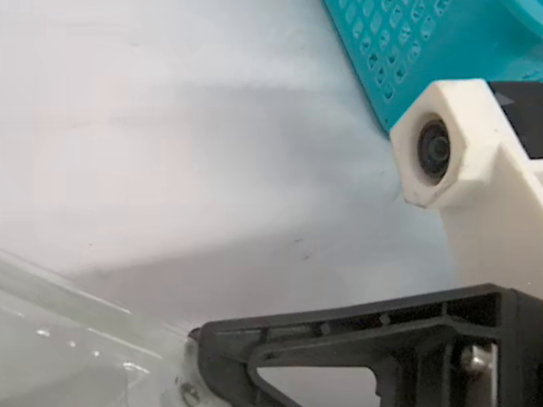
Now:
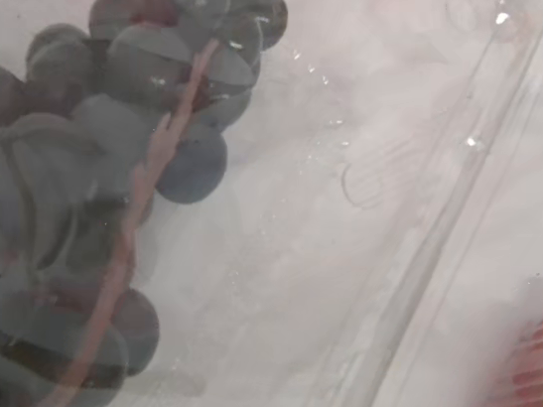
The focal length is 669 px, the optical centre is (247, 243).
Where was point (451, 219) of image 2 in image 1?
out of view
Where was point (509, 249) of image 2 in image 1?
out of view
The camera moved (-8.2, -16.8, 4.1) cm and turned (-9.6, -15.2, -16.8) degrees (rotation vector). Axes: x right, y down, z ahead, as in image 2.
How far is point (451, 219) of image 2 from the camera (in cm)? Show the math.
In image 1: out of view, so can't triangulate
Depth by eye: about 21.7 cm
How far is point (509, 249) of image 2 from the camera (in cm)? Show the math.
In image 1: out of view, so can't triangulate
Depth by eye: about 22.3 cm
